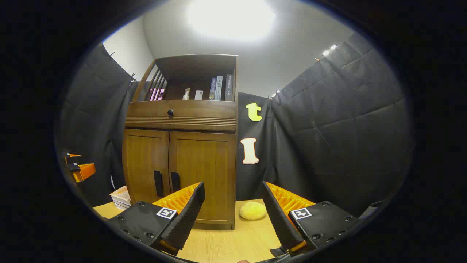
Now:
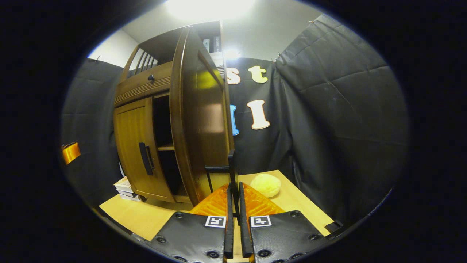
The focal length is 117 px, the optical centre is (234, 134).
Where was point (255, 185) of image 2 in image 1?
[245, 209]
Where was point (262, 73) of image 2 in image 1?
[258, 111]
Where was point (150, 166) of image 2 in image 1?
[161, 190]
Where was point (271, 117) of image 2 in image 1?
[260, 154]
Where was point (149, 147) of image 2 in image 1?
[162, 175]
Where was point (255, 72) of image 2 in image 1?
[252, 110]
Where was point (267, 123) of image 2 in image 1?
[257, 160]
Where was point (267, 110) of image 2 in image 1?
[258, 147]
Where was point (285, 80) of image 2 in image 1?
[277, 120]
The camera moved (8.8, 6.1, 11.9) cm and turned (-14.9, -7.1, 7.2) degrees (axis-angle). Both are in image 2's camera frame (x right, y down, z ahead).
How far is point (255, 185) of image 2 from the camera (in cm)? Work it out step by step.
In image 1: (245, 209)
Lens distortion: too large to triangulate
Estimated depth ≈ 58.6 cm
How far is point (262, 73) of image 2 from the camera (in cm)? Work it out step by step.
In image 1: (258, 111)
Lens distortion: too large to triangulate
Estimated depth ≈ 118.8 cm
